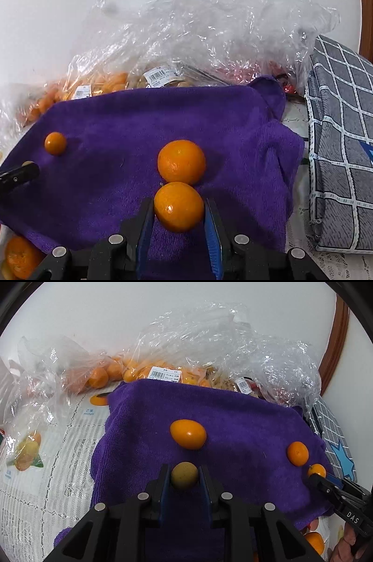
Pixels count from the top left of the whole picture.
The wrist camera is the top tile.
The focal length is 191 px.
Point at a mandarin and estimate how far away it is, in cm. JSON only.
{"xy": [179, 206], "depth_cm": 10.6}
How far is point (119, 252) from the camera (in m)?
0.07
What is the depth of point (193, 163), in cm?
14.5
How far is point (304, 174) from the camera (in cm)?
15.0
